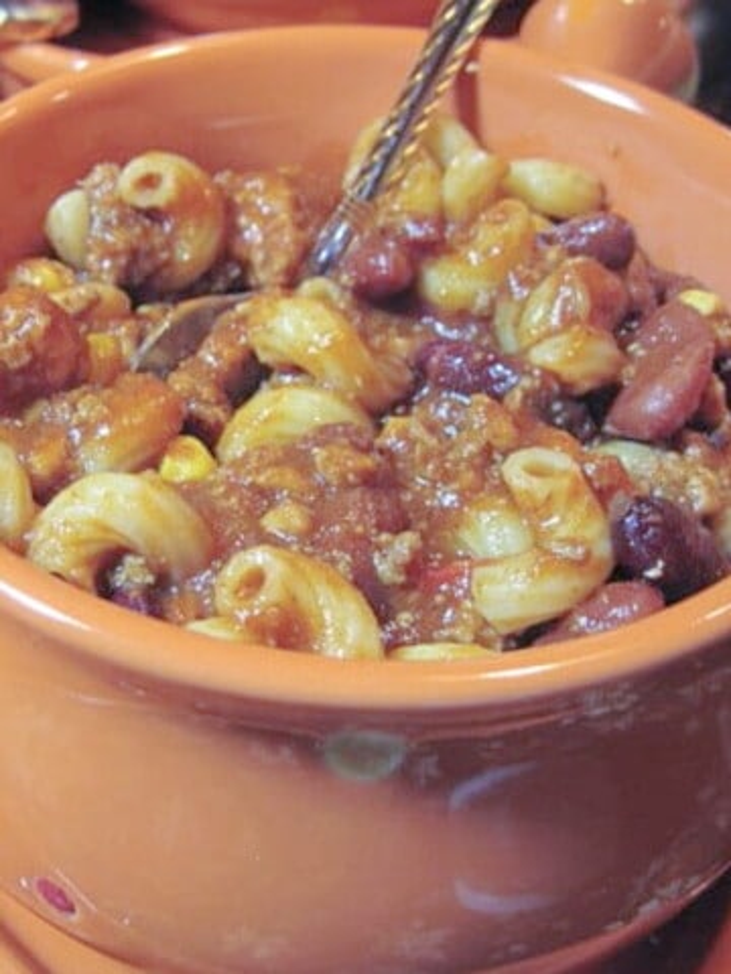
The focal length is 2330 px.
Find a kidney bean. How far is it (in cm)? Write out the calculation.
Position in the image: (665, 374)
Opposite edges: (636, 439), (693, 309)
Size in the image = √((693 - 636)² + (439 - 309)²) = 142 px
Actual size ≈ 2.1 cm
Depth = focal length · actual size / size in the image = 2330 · 2.1 / 142 = 34.5 cm
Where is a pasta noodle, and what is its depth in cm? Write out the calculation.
Position in the image: (549, 546)
Opposite edges: (522, 628), (567, 457)
Size in the image = √((567 - 522)² + (628 - 457)²) = 177 px
Actual size ≈ 2.3 cm
Depth = focal length · actual size / size in the image = 2330 · 2.3 / 177 = 30.3 cm
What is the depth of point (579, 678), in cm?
26.2
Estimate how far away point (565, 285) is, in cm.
34.8
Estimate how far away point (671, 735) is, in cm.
27.5
